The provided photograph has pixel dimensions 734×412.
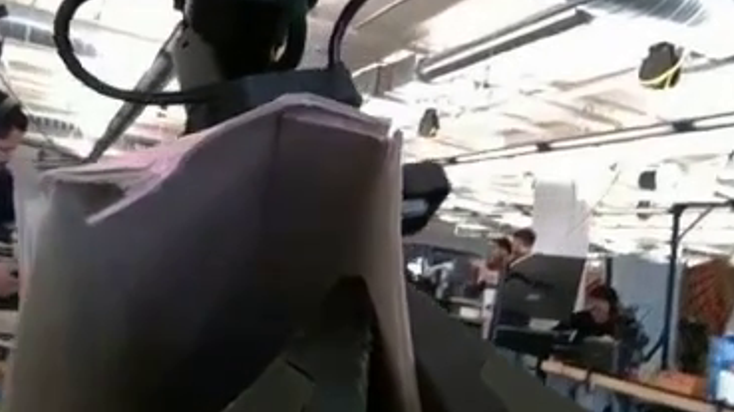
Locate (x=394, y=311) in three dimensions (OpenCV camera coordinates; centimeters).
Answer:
(0.3, 1.4, 8.8)

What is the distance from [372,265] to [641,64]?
489.7 centimetres

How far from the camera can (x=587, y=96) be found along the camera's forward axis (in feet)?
17.16

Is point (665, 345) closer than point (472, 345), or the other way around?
point (472, 345)

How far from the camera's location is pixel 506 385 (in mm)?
69

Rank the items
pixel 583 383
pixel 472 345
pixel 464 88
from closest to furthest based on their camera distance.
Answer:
pixel 472 345, pixel 583 383, pixel 464 88

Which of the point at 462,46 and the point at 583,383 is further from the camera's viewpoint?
the point at 462,46

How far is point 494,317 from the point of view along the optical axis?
417.7cm

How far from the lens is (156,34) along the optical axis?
4622 millimetres

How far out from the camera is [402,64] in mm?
5069

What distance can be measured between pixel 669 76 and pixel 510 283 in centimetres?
161.8

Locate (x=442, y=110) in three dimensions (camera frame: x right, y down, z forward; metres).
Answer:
(0.619, -0.812, 5.588)

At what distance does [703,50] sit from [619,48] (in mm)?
892

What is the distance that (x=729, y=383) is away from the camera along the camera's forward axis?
3.01m

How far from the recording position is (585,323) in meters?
3.92

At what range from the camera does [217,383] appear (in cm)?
11.3

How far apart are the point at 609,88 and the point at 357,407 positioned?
5.43 m

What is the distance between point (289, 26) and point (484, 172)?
219.21 inches

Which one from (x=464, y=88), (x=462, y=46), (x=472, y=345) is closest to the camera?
(x=472, y=345)

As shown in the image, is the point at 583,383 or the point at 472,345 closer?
the point at 472,345

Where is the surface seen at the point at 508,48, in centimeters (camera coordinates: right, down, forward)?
(87.2, -99.2, 419.1)

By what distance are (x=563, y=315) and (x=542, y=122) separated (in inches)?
84.30

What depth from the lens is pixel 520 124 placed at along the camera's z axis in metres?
5.68
